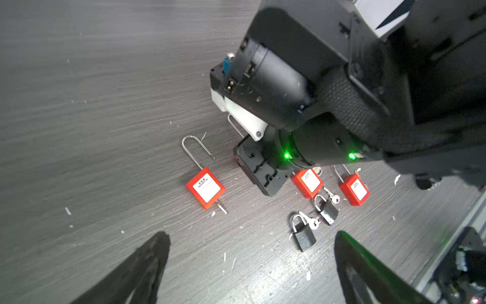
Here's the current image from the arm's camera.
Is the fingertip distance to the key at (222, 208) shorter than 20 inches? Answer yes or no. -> Yes.
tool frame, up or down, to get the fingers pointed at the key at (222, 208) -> Down.
